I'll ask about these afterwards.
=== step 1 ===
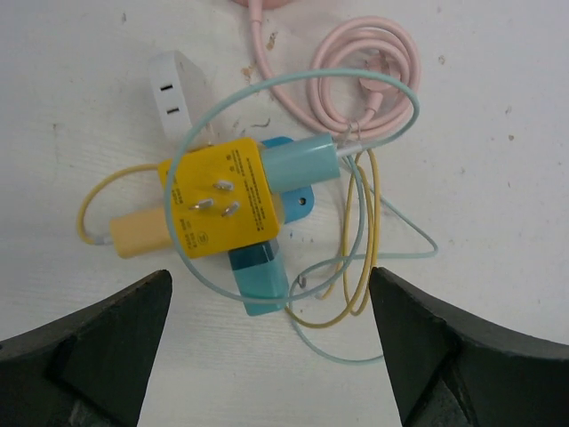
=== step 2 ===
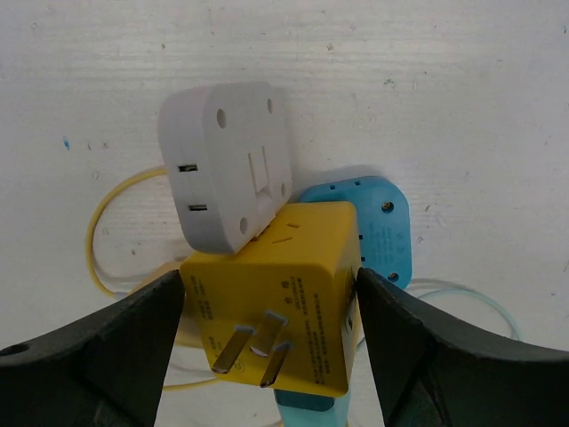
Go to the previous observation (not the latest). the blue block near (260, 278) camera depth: 21 cm.
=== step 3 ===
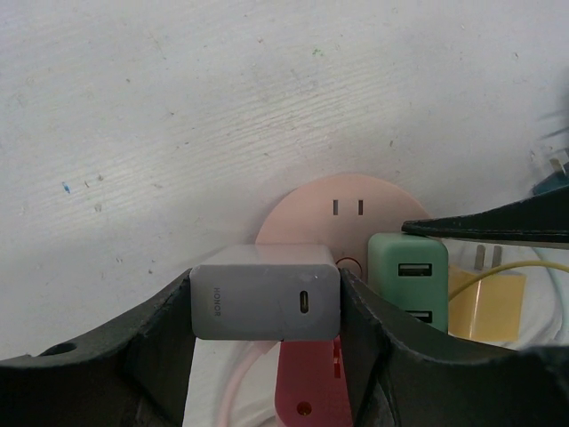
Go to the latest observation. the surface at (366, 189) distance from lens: 18 cm.
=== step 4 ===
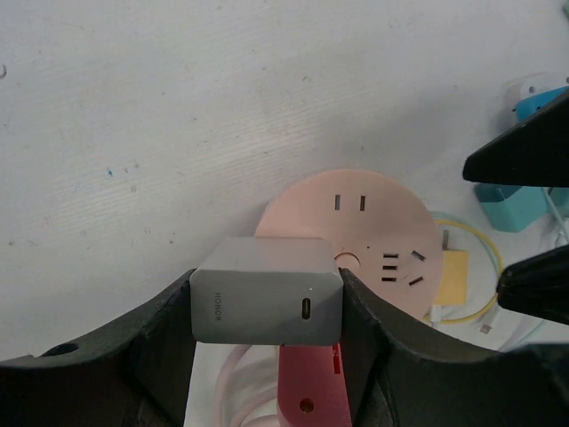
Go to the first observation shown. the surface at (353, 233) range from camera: 30 cm.
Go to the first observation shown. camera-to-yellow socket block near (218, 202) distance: 20 cm.
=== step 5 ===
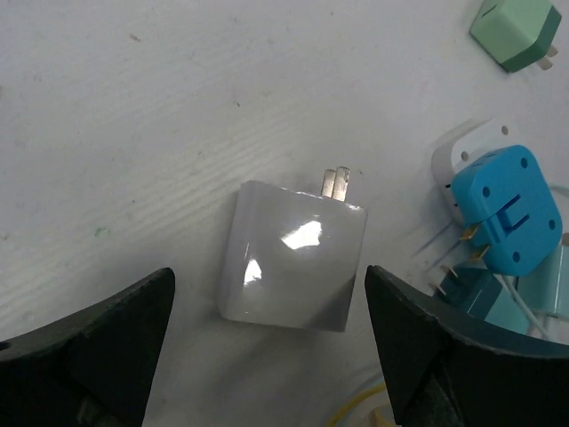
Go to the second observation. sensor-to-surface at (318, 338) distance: 12 cm.
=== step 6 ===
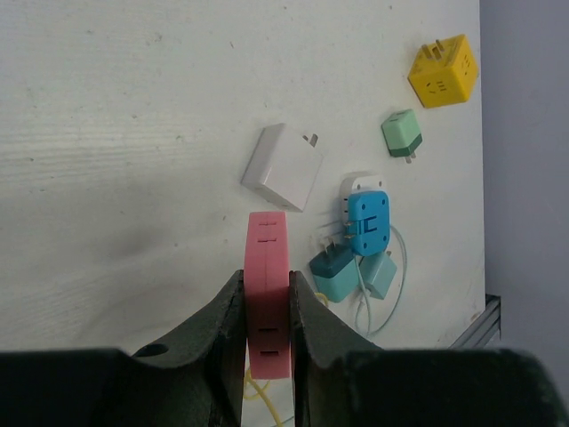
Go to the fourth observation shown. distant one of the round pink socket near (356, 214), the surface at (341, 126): The surface at (341, 126).
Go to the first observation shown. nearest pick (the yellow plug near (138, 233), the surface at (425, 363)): The surface at (425, 363).
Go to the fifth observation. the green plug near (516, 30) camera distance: 22 cm.
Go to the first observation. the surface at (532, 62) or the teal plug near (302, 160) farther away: The surface at (532, 62).
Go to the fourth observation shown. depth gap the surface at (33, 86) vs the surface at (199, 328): 10 cm.
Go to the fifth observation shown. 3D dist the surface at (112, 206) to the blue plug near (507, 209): 20 cm.
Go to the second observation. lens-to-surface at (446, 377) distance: 7 cm.
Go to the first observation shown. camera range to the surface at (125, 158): 25 cm.
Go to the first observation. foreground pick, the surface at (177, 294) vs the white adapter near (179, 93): The white adapter near (179, 93).
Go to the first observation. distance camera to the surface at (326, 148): 20 cm.
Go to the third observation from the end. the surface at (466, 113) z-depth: 30 cm.
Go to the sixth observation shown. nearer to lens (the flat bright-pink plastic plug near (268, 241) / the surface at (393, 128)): The flat bright-pink plastic plug near (268, 241).
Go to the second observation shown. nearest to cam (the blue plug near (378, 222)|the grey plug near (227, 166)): The grey plug.
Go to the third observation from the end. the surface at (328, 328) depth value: 12 cm.
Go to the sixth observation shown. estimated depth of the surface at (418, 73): 44 cm.
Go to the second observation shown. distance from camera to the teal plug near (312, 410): 14 cm.
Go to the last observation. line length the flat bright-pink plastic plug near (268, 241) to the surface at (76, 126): 15 cm.
